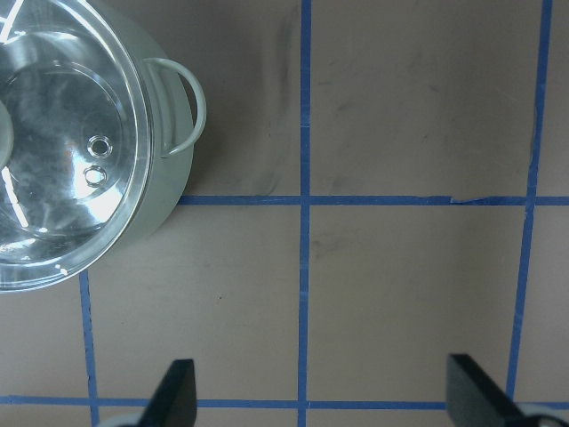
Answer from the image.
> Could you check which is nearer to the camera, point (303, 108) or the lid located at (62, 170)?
the lid located at (62, 170)
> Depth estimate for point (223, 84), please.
roughly 417 mm
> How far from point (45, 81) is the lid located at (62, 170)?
roughly 76 mm
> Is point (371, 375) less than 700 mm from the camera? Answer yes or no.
yes
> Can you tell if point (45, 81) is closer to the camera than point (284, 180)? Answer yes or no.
yes
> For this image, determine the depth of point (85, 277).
roughly 454 mm
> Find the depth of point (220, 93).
roughly 418 mm
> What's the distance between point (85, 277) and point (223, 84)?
roughly 260 mm
